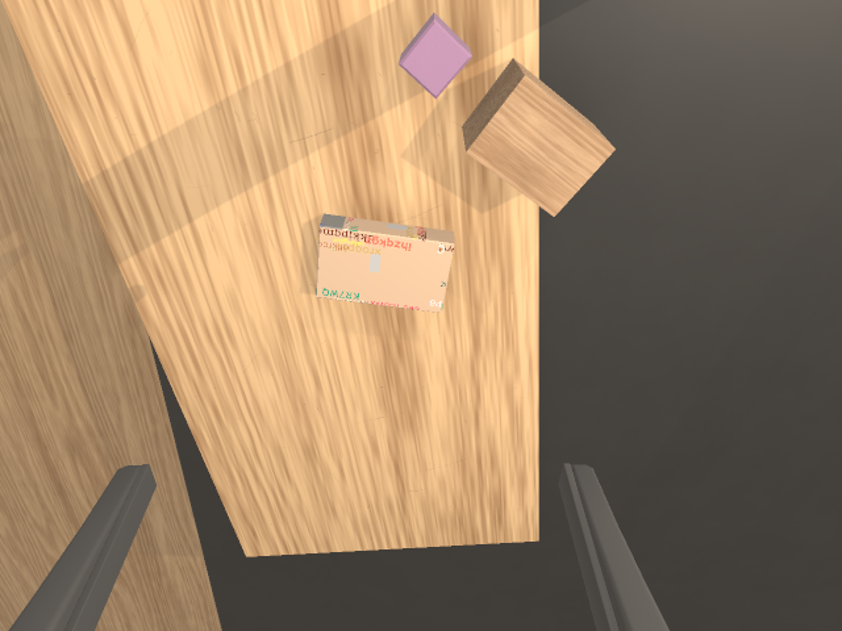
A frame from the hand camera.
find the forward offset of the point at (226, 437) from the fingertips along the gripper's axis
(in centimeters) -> The gripper's remaining advance to be level with the point at (226, 437) is 29.3 cm.
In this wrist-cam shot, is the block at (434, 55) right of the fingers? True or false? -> true
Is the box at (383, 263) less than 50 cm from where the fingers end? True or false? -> true
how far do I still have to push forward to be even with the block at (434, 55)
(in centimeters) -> Ignoring sideways offset, the block at (434, 55) is ahead of the fingertips along the approach axis by 26.2 cm.
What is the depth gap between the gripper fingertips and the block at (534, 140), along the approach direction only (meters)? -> The axial distance from the jaws to the block at (534, 140) is 0.241 m.
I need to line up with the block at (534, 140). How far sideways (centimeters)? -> The lateral move that lines the hand up with the block at (534, 140) is 8.4 cm right.
